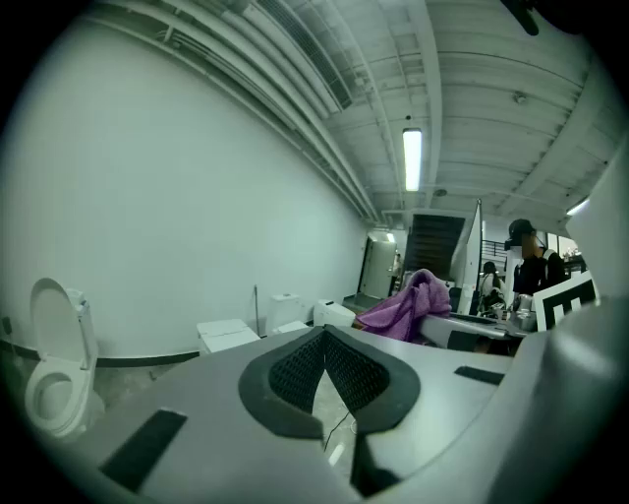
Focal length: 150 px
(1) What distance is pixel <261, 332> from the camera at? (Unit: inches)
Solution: ~66.6 in
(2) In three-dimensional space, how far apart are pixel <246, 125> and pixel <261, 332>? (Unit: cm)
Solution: ~238.9 cm
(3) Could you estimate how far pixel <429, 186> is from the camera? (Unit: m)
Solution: ~2.011 m
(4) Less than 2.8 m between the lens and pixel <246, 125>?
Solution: Yes
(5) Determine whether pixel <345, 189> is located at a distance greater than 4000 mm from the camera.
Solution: No
